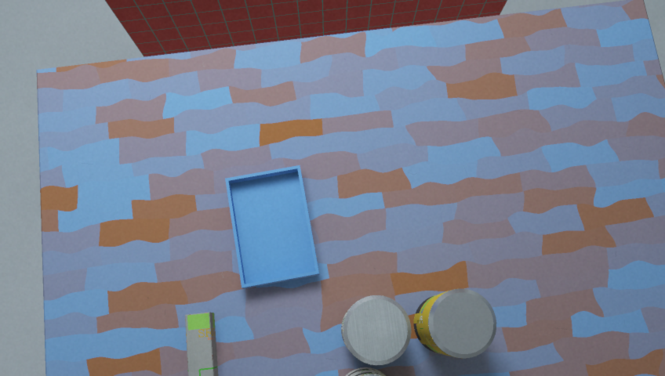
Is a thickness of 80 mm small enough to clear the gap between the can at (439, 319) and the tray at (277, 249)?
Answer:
yes
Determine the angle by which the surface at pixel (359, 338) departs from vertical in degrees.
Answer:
90
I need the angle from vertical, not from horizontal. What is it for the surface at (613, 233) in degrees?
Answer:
90
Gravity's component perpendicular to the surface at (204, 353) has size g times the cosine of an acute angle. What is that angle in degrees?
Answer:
0
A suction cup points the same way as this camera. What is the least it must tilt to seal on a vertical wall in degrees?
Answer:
78
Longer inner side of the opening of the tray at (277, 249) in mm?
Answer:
122
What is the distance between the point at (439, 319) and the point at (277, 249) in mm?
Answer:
221
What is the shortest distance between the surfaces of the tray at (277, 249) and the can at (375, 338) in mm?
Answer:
52
